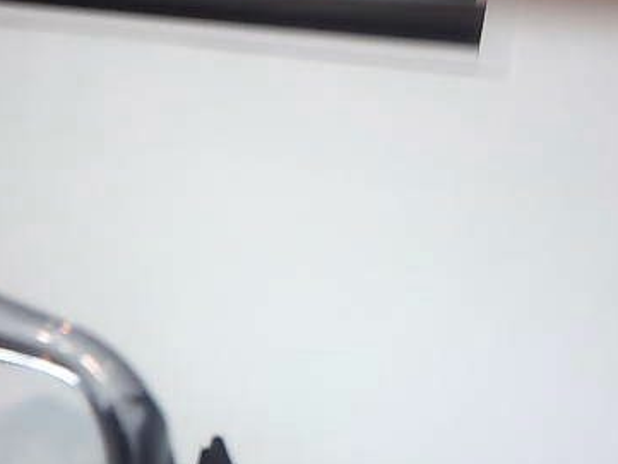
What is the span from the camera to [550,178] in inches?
11.51

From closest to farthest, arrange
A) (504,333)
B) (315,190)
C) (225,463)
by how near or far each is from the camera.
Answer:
(225,463) → (504,333) → (315,190)

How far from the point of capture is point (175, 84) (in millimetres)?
337

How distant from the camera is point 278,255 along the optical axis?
0.907 feet

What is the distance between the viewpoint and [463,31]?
13.70 inches

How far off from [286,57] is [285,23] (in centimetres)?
2.5

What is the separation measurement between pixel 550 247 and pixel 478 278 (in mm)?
28

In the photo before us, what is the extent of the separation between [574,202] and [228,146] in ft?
0.430

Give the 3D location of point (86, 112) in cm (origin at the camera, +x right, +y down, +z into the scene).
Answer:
(-9.7, -5.2, 33.0)

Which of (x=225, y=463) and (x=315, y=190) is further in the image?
(x=315, y=190)

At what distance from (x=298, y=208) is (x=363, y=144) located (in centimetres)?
4.1

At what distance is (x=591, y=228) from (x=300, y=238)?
0.100 m

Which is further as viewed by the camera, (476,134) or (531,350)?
(476,134)

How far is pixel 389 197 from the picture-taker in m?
0.290

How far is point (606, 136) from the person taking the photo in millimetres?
304

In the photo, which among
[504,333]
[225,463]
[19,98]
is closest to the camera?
[225,463]

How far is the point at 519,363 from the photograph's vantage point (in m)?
0.247

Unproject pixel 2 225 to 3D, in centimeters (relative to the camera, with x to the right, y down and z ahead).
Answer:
(-11.7, -0.2, 29.2)

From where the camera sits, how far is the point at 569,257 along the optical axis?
270 millimetres

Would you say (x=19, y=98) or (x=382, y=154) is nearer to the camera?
(x=382, y=154)

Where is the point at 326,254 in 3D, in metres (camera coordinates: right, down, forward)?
(0.006, 0.008, 0.276)

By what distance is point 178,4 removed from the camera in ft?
1.237

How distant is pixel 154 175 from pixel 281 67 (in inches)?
3.14
